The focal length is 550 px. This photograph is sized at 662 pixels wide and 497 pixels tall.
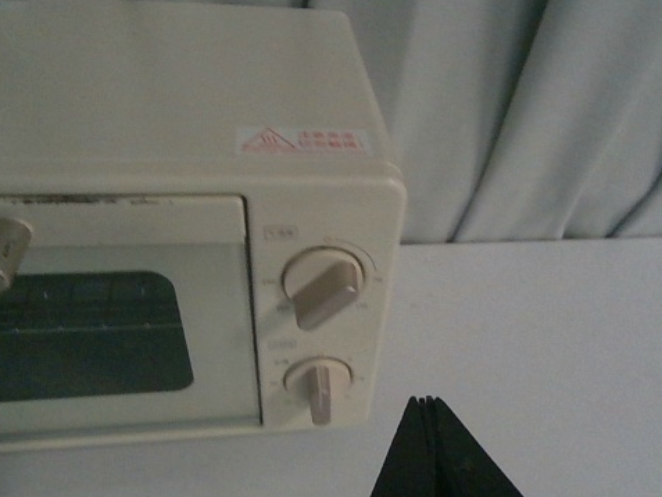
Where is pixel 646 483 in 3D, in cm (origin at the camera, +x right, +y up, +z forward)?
(20.4, -15.2, 33.7)

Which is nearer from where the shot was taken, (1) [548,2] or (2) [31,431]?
(2) [31,431]

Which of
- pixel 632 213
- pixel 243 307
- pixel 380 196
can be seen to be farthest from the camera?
pixel 632 213

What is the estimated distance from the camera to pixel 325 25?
34.0 centimetres

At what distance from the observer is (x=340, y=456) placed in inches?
13.41

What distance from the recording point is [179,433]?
0.310 meters

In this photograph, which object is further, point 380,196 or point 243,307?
point 243,307

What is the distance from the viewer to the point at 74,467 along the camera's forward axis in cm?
32.6

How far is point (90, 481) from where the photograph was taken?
0.321 metres

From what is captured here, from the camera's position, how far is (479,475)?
0.246 feet

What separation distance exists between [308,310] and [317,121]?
0.270 ft

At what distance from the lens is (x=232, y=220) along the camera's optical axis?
21.6cm

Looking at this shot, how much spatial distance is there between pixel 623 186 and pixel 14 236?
0.472 metres

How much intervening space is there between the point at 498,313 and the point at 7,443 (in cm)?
35.2

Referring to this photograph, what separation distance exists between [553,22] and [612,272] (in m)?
0.245

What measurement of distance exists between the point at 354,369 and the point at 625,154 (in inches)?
12.72

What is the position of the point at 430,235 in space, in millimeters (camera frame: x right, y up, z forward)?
(92, 12, 505)

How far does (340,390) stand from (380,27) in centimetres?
23.3

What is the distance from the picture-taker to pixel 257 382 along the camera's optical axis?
291 mm

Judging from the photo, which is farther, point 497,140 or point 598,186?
point 598,186

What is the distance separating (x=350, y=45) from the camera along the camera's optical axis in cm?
31.8

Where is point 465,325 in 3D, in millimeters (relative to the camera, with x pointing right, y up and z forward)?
(108, -62, 436)

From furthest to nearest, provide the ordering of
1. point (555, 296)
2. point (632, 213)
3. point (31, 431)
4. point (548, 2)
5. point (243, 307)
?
point (632, 213)
point (555, 296)
point (548, 2)
point (31, 431)
point (243, 307)
